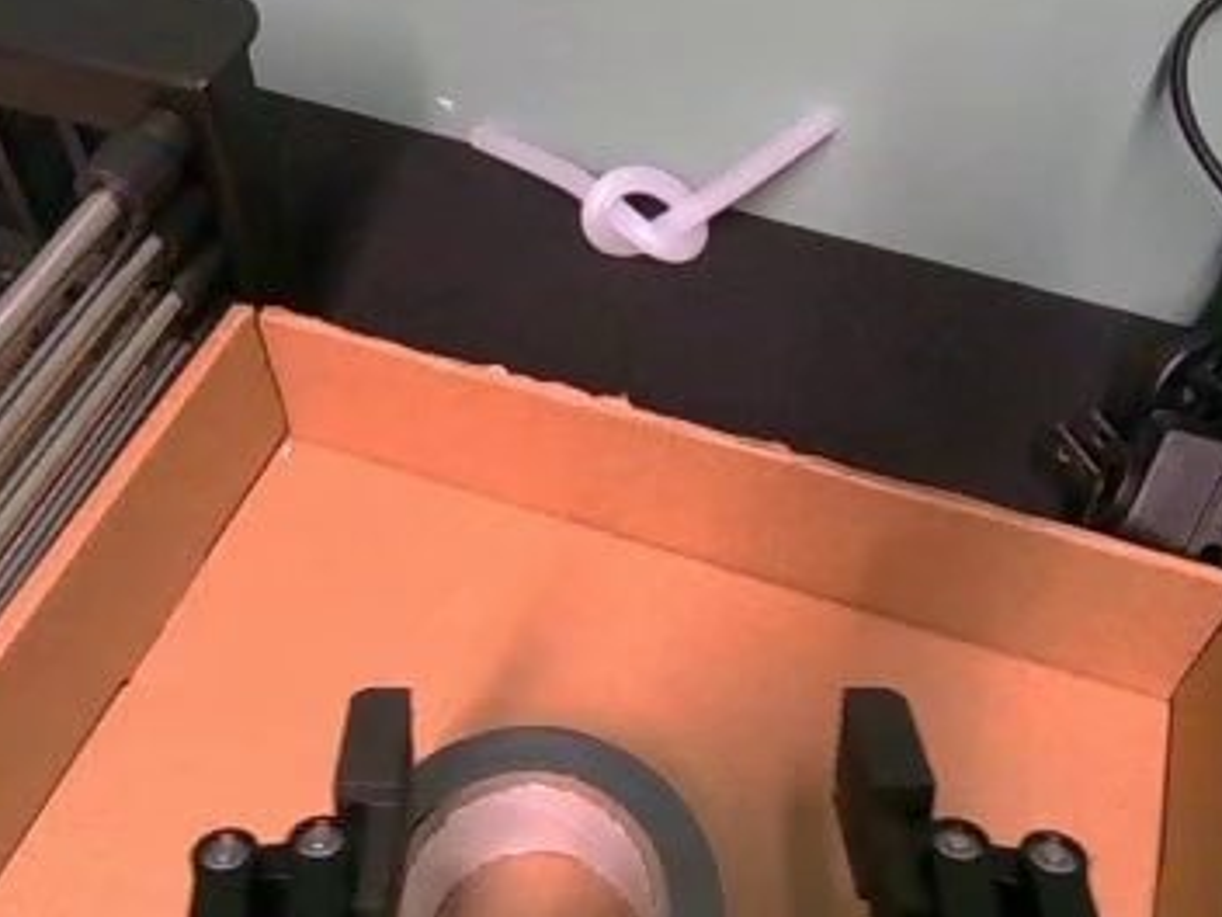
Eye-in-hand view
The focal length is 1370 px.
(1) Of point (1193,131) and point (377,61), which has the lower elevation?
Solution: Point (377,61)
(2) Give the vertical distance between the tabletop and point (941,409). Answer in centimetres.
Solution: 0.0 cm
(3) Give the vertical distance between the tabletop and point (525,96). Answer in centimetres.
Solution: 2.0 cm
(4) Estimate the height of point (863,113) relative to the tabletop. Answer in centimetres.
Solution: 4.0 cm
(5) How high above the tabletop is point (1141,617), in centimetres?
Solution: 2.3 cm
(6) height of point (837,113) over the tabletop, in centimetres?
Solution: 3.8 cm
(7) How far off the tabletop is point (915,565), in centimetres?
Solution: 1.9 cm
